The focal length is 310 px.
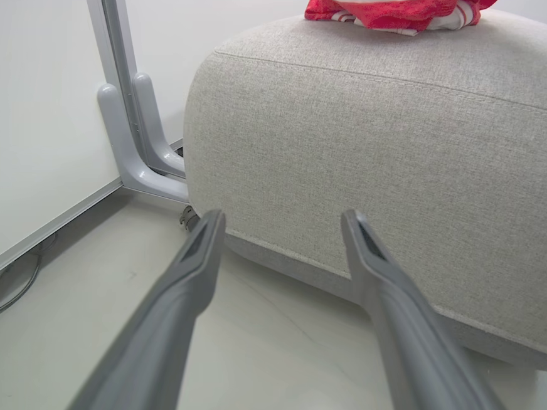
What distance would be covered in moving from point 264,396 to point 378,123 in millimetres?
327

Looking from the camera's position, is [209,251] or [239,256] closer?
[209,251]

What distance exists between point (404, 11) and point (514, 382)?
1.453 ft

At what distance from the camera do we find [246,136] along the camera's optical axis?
315 millimetres

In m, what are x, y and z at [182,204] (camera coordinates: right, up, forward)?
(-0.187, 0.001, 0.642)

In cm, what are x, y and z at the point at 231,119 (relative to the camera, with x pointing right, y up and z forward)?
(-4.4, 8.9, 31.8)

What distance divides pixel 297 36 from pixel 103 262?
1.489 feet

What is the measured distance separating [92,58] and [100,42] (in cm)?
2.8

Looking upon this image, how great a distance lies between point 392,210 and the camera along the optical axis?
0.274 metres

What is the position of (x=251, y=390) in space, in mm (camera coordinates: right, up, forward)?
(-26, -219, 365)

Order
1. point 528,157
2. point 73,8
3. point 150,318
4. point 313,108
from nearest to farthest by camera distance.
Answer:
1. point 150,318
2. point 528,157
3. point 313,108
4. point 73,8

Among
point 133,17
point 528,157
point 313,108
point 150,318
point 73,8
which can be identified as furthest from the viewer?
point 133,17

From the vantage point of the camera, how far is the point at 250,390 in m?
0.365

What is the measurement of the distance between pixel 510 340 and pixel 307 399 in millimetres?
227

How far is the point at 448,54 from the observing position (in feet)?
0.825

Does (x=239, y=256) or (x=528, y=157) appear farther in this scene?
(x=239, y=256)

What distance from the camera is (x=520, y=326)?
0.270 metres

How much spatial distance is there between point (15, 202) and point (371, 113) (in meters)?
0.460

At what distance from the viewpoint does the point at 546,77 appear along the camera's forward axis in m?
0.221

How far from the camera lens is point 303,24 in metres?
0.333

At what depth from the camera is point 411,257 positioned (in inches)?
11.41

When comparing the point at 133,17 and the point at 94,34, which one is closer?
the point at 94,34

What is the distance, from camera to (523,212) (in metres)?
0.223
